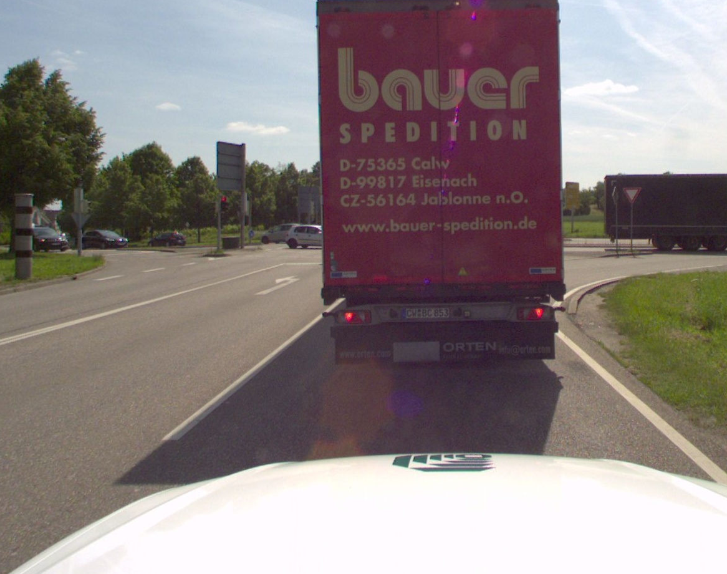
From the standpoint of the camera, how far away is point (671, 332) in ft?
27.0

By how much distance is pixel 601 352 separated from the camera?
23.1ft

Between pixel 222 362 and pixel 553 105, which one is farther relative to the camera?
pixel 222 362

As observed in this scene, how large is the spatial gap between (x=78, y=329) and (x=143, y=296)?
4.45 meters

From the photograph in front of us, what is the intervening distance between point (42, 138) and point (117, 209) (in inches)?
2045

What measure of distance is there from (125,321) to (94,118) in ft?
87.8

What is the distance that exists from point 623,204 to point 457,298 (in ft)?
83.6

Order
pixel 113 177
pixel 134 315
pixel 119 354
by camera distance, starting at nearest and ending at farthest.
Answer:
1. pixel 119 354
2. pixel 134 315
3. pixel 113 177

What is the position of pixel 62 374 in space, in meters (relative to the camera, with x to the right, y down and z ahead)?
(-3.07, 0.86, 6.88)

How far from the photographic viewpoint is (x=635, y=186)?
3007cm

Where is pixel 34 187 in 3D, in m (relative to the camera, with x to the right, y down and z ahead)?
(-15.19, -4.78, 30.23)

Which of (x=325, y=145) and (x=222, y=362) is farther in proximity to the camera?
(x=222, y=362)

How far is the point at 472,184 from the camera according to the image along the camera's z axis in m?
6.41

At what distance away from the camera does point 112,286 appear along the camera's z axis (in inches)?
690

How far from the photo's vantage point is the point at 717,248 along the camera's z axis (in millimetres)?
29160

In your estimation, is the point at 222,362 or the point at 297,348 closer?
the point at 222,362

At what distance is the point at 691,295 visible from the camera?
13.7 meters

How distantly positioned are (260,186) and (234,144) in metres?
42.3

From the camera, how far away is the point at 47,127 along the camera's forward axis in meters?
31.9

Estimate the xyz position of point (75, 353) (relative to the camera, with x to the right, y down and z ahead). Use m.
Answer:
(-3.48, 0.77, 8.09)

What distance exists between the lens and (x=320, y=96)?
6147 millimetres

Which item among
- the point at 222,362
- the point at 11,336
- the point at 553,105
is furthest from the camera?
the point at 11,336

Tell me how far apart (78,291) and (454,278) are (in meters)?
12.4
